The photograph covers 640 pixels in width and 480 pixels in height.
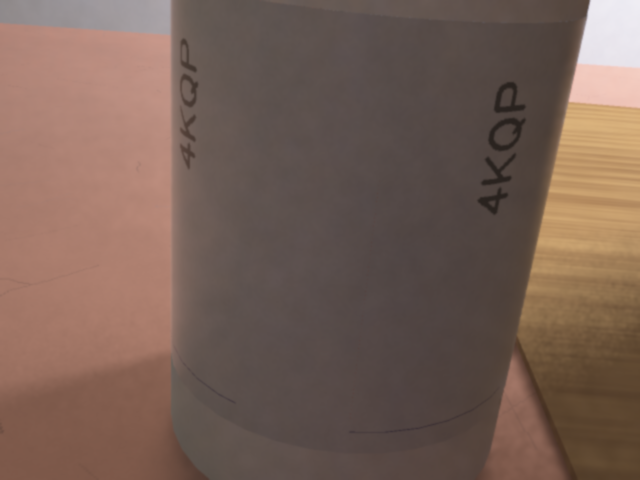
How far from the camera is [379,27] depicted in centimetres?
9.0

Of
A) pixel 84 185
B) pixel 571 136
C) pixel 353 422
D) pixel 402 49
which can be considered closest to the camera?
pixel 402 49

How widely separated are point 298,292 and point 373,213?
1.7 centimetres

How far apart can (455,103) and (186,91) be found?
0.130 ft

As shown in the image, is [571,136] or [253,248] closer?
[253,248]

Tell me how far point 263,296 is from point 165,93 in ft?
0.955

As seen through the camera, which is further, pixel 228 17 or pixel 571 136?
pixel 571 136

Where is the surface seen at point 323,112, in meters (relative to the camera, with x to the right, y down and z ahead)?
(0.000, -0.016, 0.096)

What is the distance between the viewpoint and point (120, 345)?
0.545 feet

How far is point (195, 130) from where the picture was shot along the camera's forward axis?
10.9 cm

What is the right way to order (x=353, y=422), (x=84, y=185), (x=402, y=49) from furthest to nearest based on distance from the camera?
(x=84, y=185) → (x=353, y=422) → (x=402, y=49)

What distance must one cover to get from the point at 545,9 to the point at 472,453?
0.247 ft

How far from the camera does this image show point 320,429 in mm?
115

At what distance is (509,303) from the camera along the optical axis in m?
0.119

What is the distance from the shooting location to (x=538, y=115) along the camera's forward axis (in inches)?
4.09

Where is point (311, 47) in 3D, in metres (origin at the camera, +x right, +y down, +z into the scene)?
(-0.001, -0.024, 0.093)

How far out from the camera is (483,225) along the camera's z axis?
106mm

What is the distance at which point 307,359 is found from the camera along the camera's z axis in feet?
0.363

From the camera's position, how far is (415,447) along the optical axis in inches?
4.69

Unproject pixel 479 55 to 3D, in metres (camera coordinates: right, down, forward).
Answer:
(0.020, -0.023, 0.094)

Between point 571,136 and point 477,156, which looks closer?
point 477,156

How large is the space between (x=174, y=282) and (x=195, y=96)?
0.036 meters
